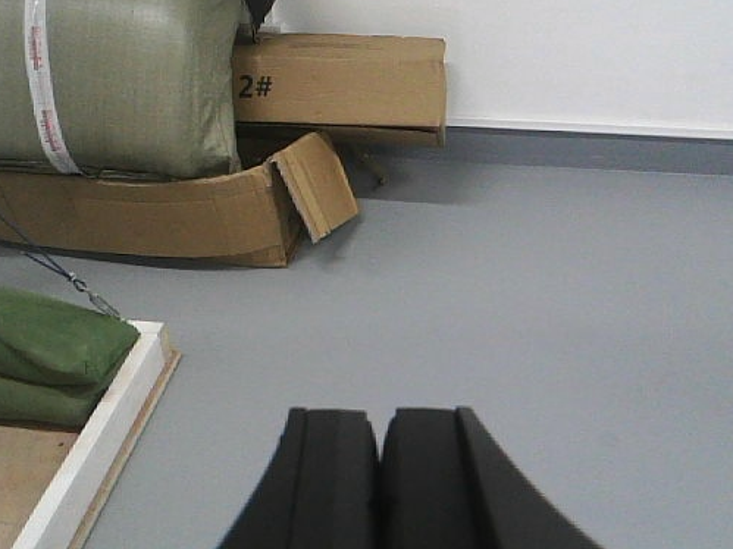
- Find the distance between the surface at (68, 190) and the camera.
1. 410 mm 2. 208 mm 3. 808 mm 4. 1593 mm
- 4. 1593 mm
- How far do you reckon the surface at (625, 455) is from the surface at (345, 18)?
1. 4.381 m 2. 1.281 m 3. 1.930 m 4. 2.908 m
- 2. 1.281 m
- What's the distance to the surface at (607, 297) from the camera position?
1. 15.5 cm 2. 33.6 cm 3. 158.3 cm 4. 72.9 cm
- 3. 158.3 cm
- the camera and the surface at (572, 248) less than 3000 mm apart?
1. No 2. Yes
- 2. Yes
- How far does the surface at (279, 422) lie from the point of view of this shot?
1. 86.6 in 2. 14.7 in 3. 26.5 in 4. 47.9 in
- 4. 47.9 in
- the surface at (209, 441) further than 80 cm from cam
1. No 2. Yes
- 2. Yes
